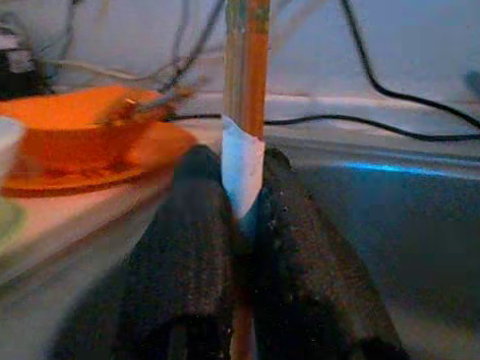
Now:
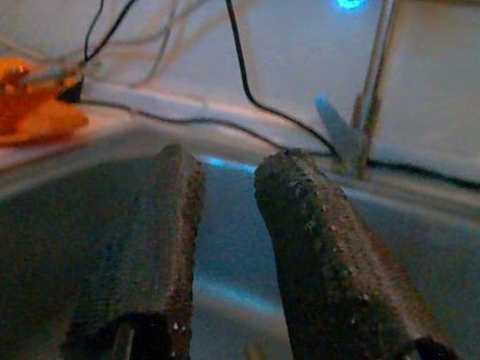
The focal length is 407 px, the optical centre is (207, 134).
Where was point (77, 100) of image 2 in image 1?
[175, 116]
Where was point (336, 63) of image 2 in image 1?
[479, 25]
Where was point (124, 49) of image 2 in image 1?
[219, 54]
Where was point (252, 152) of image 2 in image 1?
[387, 147]
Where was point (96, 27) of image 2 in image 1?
[184, 36]
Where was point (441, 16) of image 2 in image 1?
out of view
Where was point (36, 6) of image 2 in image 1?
[118, 27]
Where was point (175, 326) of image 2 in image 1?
on the gripper
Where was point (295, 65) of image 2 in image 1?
[423, 37]
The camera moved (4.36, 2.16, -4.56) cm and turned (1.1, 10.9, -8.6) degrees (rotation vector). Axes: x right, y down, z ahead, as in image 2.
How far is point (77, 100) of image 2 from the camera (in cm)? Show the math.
Match in image 1: (175, 116)
Lens distortion: small
Without the rotation = (175, 116) rotated by (-1.1, -10.9, 8.6) degrees = (98, 113)
Parallax in x = 98 - 77 = 21 px
Pixels from centre = 98 - 207 = -109 px
Depth = (focal length * move right - pixels from centre * move ahead) / parallax = (407 * 4.36 - (-109) * (-4.56)) / 21 = (1774.52 - 497.04) / 21 = 1277.48 / 21 = 60.8 cm
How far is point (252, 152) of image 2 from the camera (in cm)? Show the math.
Match in image 1: (387, 147)
Lens distortion: small
Without the rotation = (387, 147) rotated by (-1.1, -10.9, 8.6) degrees = (297, 173)
Parallax in x = 297 - 252 = 45 px
Pixels from centre = 297 - 207 = 90 px
Depth = (focal length * move right - pixels from centre * move ahead) / parallax = (407 * 4.36 - 90 * (-4.56)) / 45 = (1774.52 - (-410.4)) / 45 = 2184.92 / 45 = 48.6 cm
